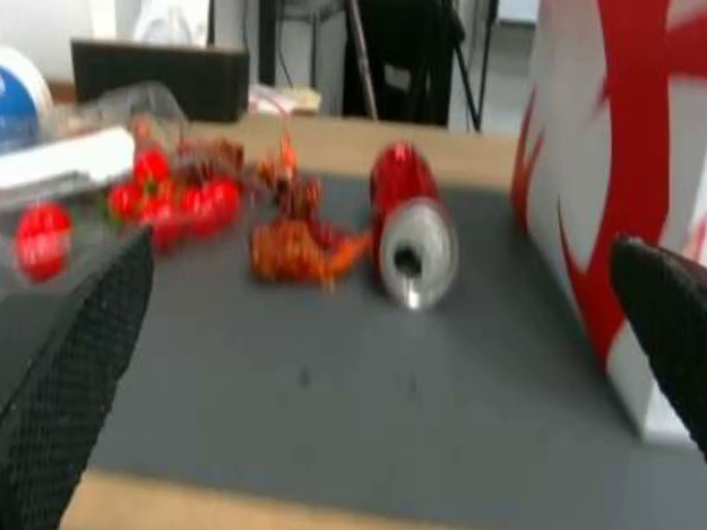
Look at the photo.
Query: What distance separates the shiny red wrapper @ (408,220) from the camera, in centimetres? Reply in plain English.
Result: The scene depth at the shiny red wrapper @ (408,220) is 36.7cm.
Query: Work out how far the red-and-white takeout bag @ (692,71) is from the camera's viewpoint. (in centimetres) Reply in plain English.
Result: Measured from the camera, the red-and-white takeout bag @ (692,71) is 24.9cm away.
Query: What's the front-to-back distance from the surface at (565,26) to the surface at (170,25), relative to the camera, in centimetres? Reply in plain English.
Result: The depth offset of the surface at (170,25) relative to the surface at (565,26) is 36.9cm.
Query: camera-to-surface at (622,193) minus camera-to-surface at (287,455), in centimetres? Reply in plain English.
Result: Behind the surface at (287,455), at a greater camera distance, sits the surface at (622,193), by 4.7cm.
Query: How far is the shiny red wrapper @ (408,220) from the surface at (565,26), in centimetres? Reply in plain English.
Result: The shiny red wrapper @ (408,220) and the surface at (565,26) are 15.6cm apart.
